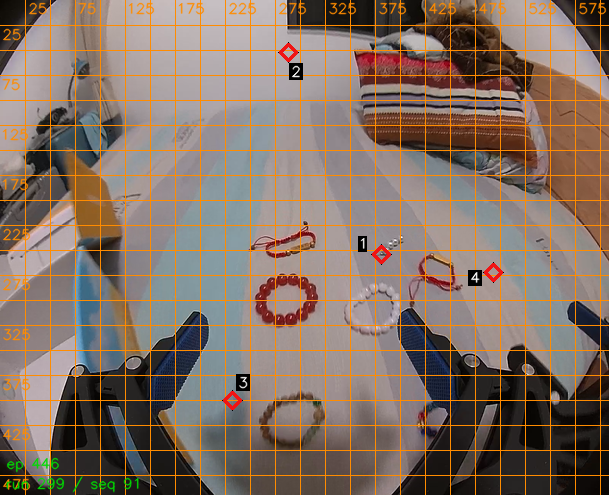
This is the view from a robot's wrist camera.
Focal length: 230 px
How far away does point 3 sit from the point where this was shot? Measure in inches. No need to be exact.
7 inches
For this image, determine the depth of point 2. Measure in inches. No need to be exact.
31 inches
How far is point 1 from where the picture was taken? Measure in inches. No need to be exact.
13 inches
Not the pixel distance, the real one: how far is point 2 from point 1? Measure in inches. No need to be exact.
42 inches
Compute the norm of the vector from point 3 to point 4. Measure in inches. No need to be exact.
17 inches
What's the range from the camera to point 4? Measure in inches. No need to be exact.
12 inches
